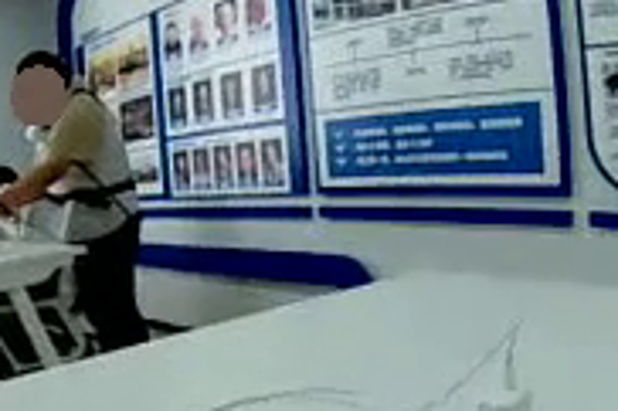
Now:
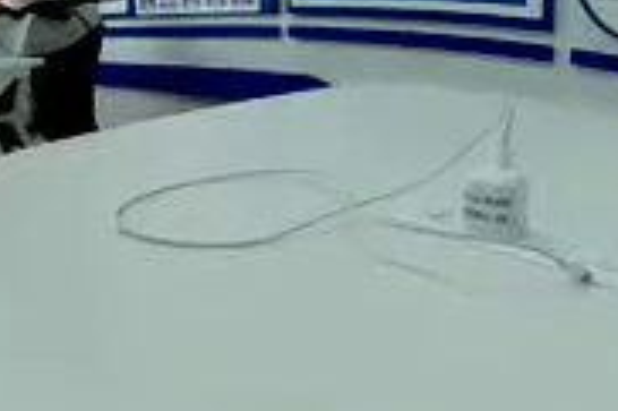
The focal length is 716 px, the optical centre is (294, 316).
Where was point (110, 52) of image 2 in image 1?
[148, 234]
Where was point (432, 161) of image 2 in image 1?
[451, 375]
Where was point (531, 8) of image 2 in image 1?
[549, 175]
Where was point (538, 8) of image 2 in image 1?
[555, 175]
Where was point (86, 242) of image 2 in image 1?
out of view
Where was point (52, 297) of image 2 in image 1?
out of view
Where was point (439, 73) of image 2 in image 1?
[466, 245]
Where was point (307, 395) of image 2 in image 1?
out of view
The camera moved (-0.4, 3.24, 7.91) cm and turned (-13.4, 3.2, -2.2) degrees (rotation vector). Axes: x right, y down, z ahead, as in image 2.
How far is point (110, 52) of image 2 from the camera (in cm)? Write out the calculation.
In image 1: (148, 234)
Lens distortion: too large to triangulate
Estimated depth ≈ 387.5 cm
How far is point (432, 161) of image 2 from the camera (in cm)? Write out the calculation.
In image 1: (451, 375)
Lens distortion: small
With the camera's turn undone = (451, 375) rotated by (13.4, -3.2, 2.2) degrees = (411, 212)
Shift in y = 212 - 161 = 51 px
Pixels from centre = 212 - 316 = -104 px
Depth = (focal length · move down - pixels from centre · move ahead) / shift = (716 · 3.24 - (-104) · 7.91) / 51 = (2319.84 - (-822.64)) / 51 = 3142.48 / 51 = 61.6 cm
